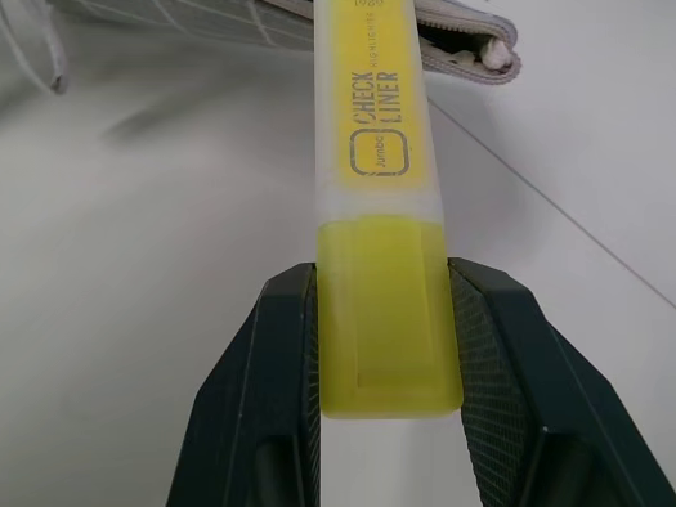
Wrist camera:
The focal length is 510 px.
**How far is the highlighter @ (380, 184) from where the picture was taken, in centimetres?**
10.1 centimetres

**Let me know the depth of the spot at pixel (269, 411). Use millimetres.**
62 millimetres

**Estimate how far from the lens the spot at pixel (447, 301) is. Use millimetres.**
91 millimetres

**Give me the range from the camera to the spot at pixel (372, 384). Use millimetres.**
84 millimetres

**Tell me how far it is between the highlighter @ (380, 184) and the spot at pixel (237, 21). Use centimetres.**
11.0 centimetres

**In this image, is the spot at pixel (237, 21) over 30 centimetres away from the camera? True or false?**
false

